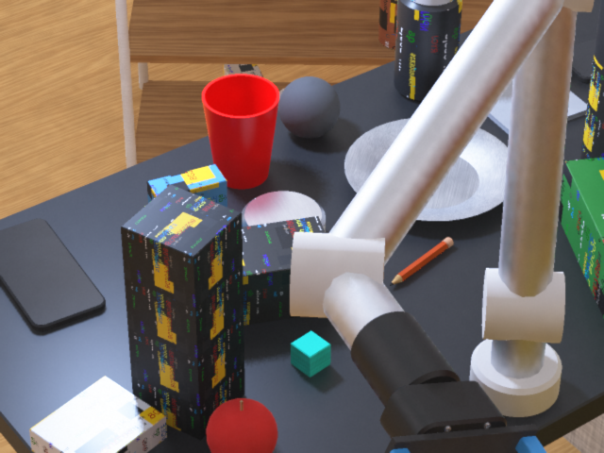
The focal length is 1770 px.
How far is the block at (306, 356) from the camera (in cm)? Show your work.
Real size ≈ 3.9 cm
Edges: (293, 365), (327, 343)
Size in the image = √((327 - 293)² + (365 - 343)²) = 40 px
Depth = focal length × real size / size in the image = 1770 × 3.9 / 40 = 172.6 cm
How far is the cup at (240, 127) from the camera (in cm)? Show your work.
Real size ≈ 11.9 cm
Edges: (240, 74), (240, 188)
Size in the image = 188 - 74 = 114 px
Depth = focal length × real size / size in the image = 1770 × 11.9 / 114 = 184.8 cm
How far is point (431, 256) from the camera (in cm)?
175.6
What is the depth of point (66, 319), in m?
1.679
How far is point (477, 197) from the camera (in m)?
1.831
